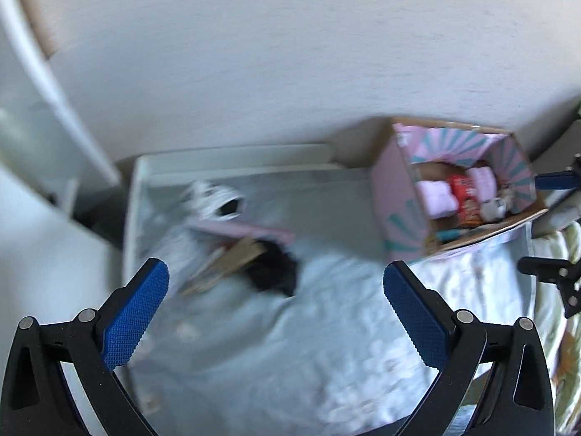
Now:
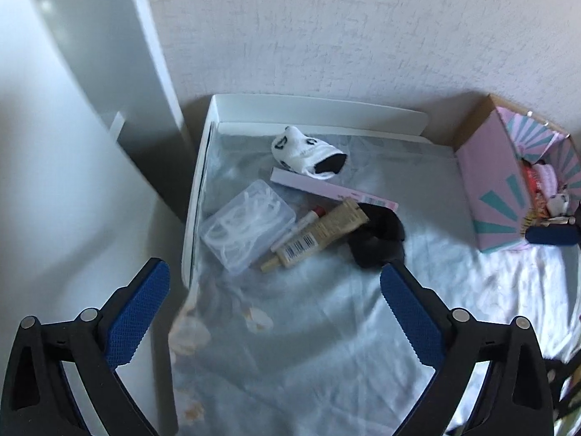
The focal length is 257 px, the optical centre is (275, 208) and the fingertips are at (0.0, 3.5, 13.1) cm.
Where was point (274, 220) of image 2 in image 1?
[192, 255]
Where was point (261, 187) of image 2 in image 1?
[177, 231]
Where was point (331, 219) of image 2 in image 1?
[233, 253]
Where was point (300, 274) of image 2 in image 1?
[214, 297]
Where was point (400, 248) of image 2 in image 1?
[290, 275]
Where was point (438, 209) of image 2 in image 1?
[345, 231]
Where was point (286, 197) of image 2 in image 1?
[200, 236]
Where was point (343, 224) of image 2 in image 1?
[242, 257]
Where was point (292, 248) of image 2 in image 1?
[206, 277]
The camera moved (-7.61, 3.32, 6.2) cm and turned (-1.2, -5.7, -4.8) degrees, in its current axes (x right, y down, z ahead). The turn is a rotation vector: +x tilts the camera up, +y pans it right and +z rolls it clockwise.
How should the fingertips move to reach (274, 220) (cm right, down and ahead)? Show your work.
In image 1: (192, 255)
Lens distortion: too large to triangulate
Estimated depth ≈ 24.9 cm
Right of the camera = (x − centre x) × depth / focal length = (274 − 275) × 24.9 / 257 = -0.1 cm
Down from the camera = (y − centre y) × depth / focal length = (220 − 208) × 24.9 / 257 = 1.2 cm
Offset = (right, down, depth) − fingertips = (-0.1, 1.2, 24.9) − (0.0, 3.5, 13.1) = (-0.1, -2.3, 11.8) cm
Between the fingers? no
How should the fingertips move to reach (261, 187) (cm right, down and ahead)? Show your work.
In image 1: (177, 231)
Lens distortion: too large to triangulate
Estimated depth ≈ 24.5 cm
Right of the camera = (x − centre x) × depth / focal length = (261 − 275) × 24.5 / 257 = -1.3 cm
Down from the camera = (y − centre y) × depth / focal length = (187 − 208) × 24.5 / 257 = -2.0 cm
Offset = (right, down, depth) − fingertips = (-1.3, -2.0, 24.5) − (0.0, 3.5, 13.1) = (-1.3, -5.5, 11.4) cm
Between the fingers? no
